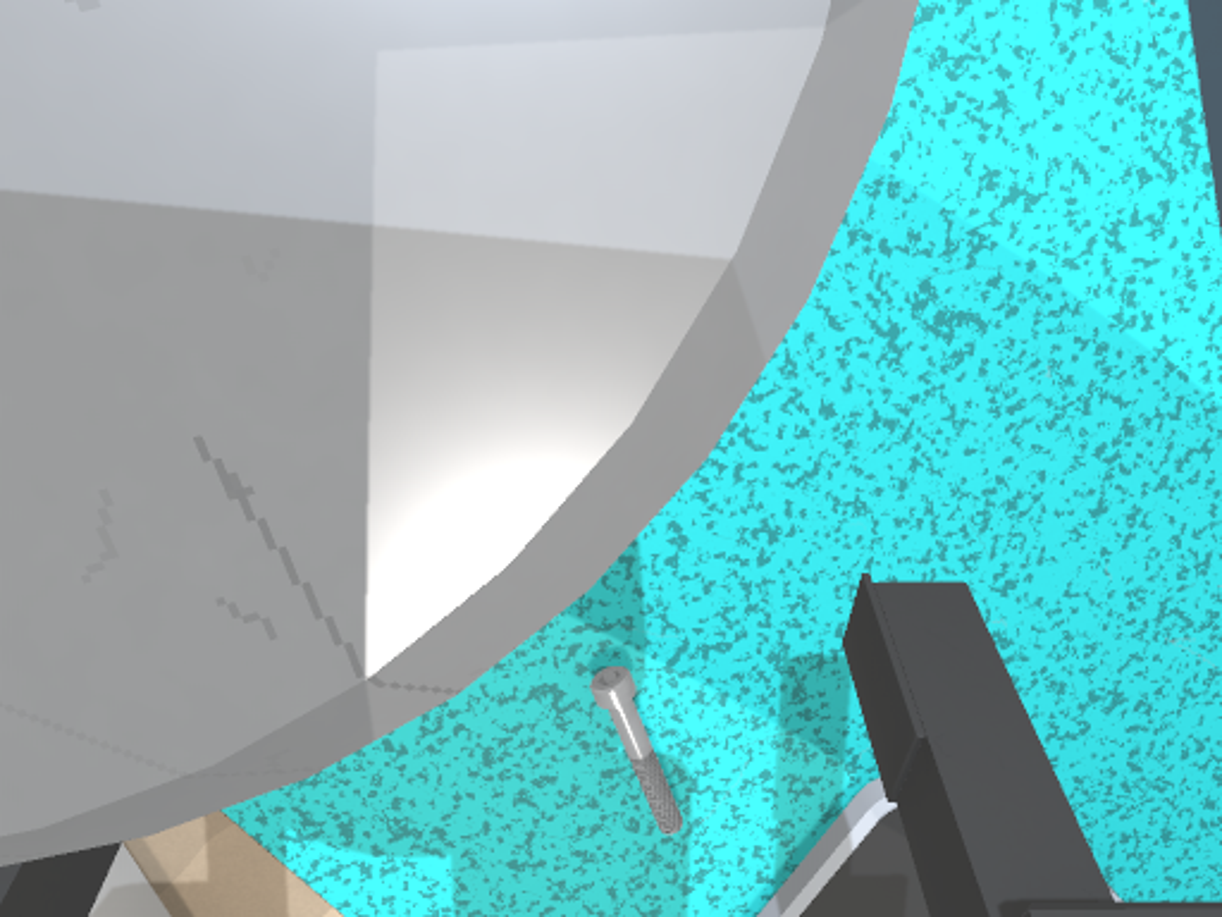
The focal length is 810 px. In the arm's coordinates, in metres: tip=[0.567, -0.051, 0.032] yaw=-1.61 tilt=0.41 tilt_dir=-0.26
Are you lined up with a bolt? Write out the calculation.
Bolt: pixel (638, 743)
Going straight down, the gripper lands at: (526, 525)
Error right in the picture ≈ 0.019 m
Error up in the picture ≈ -0.040 m
Picture right, in the arm's axes = (cos(yaw), sin(yaw)) = (cos(-1.61), sin(-1.61)) = (-0.039, -0.999)
Picture up, in the arm's axes = (-sin(yaw), cos(yaw)) = (0.999, -0.039)
Move = error right × picture right + error up × picture up = 0.019 × (-0.039, -0.999) + (-0.040) × (0.999, -0.039) = (-0.041, -0.017) m
Target = tip + move = (0.567, -0.051) + (-0.041, -0.017) = (0.526, -0.068) m
Distance to move = √((-0.041)² + (-0.017)²) = 0.044 m
Lined up (within 0.02 m)? 0.044 ≥ 0.02, so no
